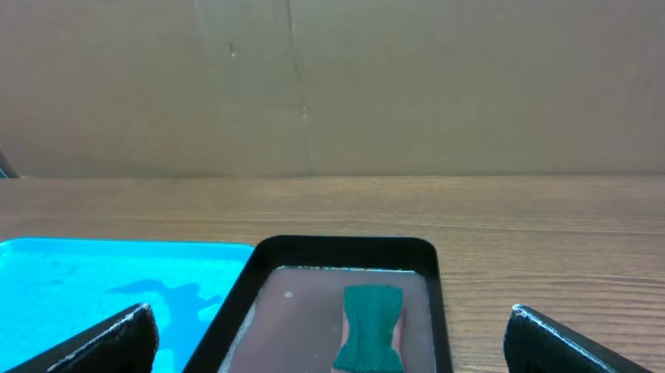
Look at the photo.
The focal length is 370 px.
I'd like to know which is nearer the camera: the surface at 625,164 or the surface at 653,311.

the surface at 653,311

What's the depth to the surface at 166,339, in centimetres? Round it.

roughly 33 centimeters

Order the surface at 522,80 and the surface at 80,269 by distance to the camera: which is closest?

the surface at 80,269

For the surface at 48,299 and the surface at 201,231, which is farther from the camera?

the surface at 201,231

So how far is the surface at 625,164 from the surface at 166,339, in centimetres? Round it.

roughly 67 centimeters

Measure the straight-line distance from the surface at 80,269 to the surface at 48,299. Use centimetres. Round it.

roughly 6 centimeters

